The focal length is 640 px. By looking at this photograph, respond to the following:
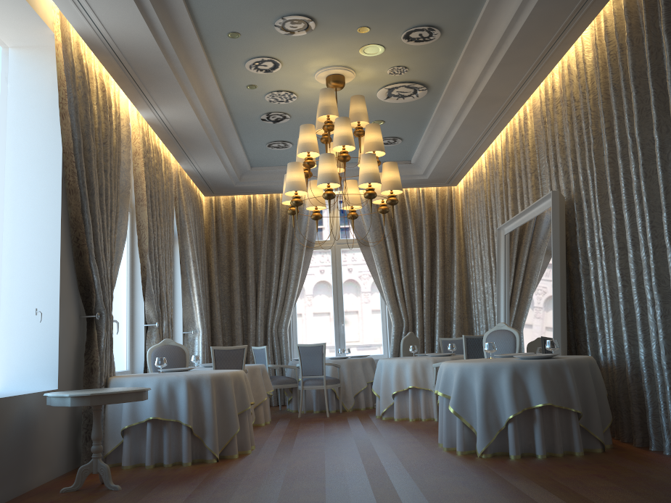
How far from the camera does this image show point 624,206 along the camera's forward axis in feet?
19.7

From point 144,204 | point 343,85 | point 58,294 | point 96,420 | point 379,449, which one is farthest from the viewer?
point 144,204

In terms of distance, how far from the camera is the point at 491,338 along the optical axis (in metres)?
7.63

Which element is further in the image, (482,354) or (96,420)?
(482,354)

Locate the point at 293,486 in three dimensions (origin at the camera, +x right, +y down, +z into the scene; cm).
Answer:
(-32, 177, 485)

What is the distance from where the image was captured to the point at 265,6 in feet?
20.4

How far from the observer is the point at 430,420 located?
8.71 metres

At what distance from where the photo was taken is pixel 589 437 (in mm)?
5785

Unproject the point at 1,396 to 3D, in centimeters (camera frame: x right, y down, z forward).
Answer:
(-260, 113, 498)

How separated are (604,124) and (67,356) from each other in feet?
18.4

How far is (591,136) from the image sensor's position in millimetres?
6664

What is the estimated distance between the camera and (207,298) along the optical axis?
11980 millimetres

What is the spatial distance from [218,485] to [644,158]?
4.49 meters

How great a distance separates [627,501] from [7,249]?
5.44 metres

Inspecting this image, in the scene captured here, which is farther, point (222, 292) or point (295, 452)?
point (222, 292)

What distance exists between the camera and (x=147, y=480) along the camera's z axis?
17.5 ft

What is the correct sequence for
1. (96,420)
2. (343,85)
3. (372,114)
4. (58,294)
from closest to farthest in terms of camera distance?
(96,420), (58,294), (343,85), (372,114)

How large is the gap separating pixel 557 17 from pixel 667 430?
3895 mm

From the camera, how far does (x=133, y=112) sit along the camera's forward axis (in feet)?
27.4

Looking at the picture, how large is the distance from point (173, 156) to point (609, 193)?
6.38 metres

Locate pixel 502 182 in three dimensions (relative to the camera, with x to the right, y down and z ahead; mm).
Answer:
(2600, -1080, 10058)

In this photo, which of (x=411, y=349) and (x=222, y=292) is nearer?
(x=411, y=349)

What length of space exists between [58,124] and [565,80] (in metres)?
5.45
